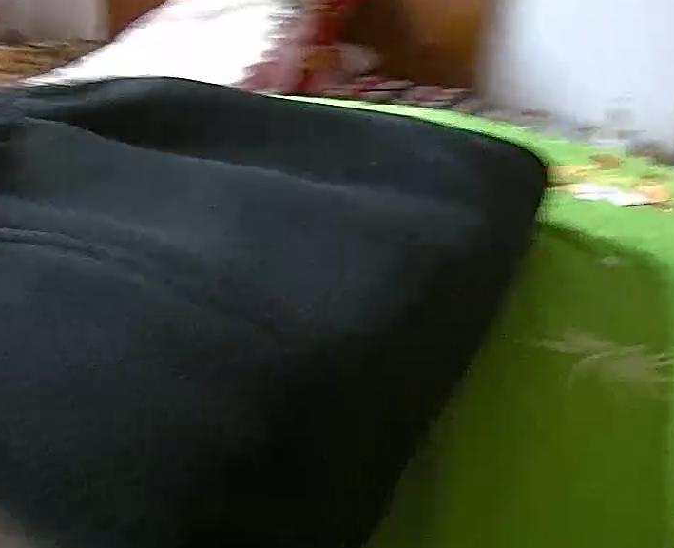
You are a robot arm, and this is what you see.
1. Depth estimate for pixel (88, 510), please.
I'd estimate 9.5cm.
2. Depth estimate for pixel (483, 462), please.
I'd estimate 16.9cm.
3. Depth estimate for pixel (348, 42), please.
I'd estimate 172.7cm.
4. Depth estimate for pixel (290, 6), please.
I'd estimate 136.3cm.
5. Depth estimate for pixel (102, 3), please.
I'd estimate 205.1cm.
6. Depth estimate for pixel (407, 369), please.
I'd estimate 14.7cm.
